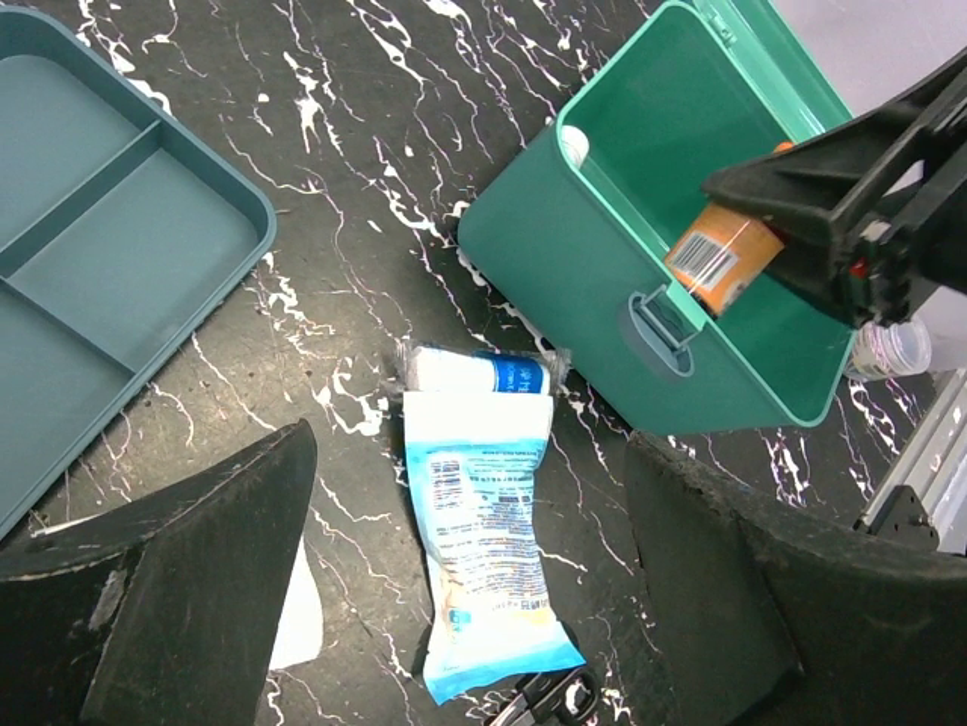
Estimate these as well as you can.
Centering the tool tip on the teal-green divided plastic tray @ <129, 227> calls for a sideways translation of 6.7 in left.
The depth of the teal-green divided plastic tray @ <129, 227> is 11.5 in.
